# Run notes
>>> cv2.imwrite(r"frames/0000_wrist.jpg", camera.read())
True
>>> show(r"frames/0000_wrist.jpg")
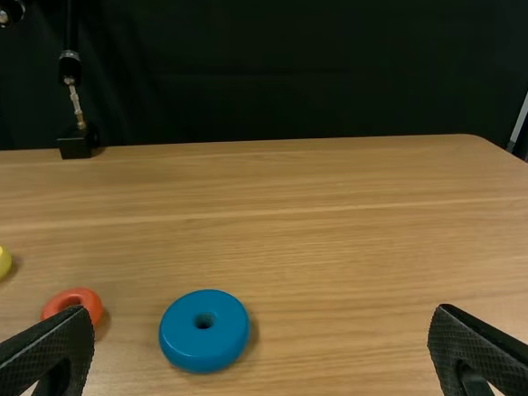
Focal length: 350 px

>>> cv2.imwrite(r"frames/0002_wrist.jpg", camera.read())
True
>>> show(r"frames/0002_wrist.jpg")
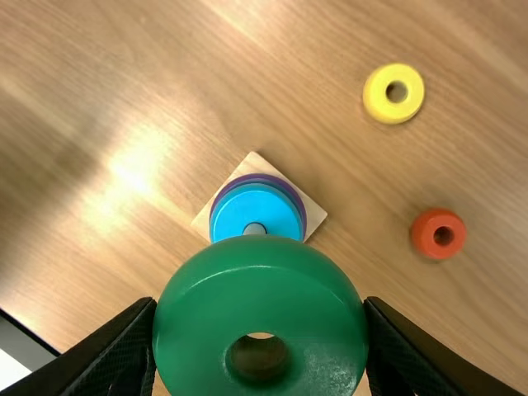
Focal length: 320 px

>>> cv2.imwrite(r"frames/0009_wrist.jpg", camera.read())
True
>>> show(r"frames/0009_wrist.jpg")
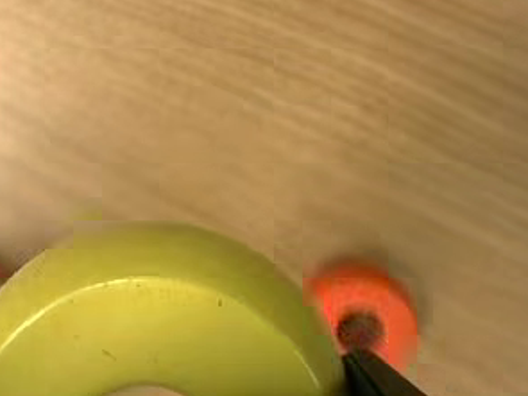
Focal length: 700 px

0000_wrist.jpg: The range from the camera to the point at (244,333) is two hundred fifty-three millimetres.
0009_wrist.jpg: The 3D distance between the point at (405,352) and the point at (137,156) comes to one hundred seventeen millimetres.
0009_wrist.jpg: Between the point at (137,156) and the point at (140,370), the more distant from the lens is the point at (137,156).
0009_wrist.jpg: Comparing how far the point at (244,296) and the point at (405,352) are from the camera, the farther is the point at (405,352).
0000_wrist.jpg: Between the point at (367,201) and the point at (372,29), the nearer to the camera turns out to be the point at (367,201).
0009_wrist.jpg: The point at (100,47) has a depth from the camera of two hundred forty-three millimetres.
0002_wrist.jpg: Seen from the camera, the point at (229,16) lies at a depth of two hundred seventy-one millimetres.
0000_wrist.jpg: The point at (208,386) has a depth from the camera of two hundred thirty-seven millimetres.
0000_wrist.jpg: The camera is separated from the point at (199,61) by six hundred fifty-one millimetres.
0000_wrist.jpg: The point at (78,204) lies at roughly four hundred thirty-six millimetres from the camera.
